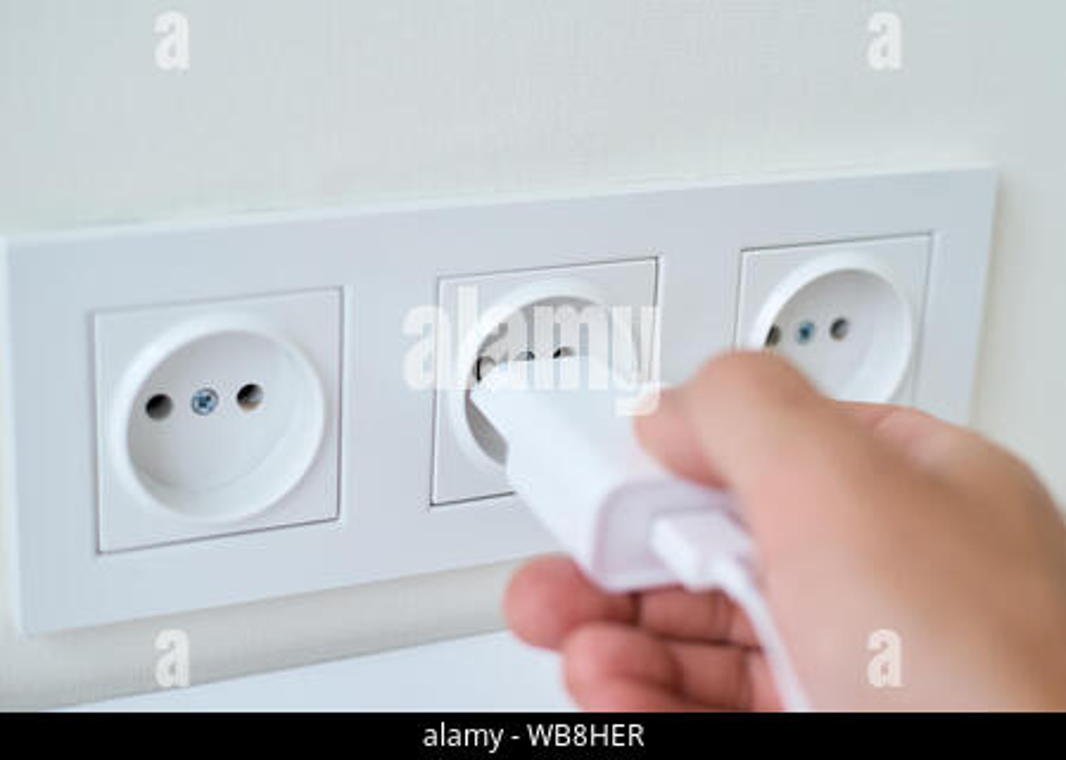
object width the electrical outlet at 217,419 (cm) = 5.6
farthest of the white plug and the electrical outlet at 217,419 = electrical outlet
the white plug span (cm) = 8.0
